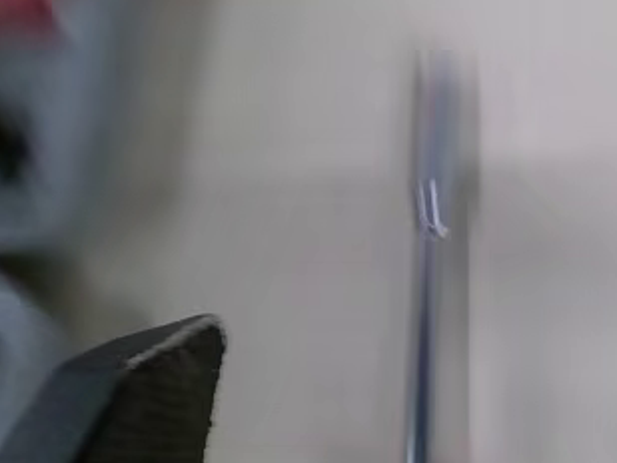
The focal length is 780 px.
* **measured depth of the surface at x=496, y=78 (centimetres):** 15.9
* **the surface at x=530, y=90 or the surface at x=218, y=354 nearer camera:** surface at x=218, y=354
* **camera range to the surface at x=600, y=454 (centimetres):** 13.2
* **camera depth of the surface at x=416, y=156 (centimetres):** 16.0
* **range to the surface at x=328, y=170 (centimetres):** 16.5
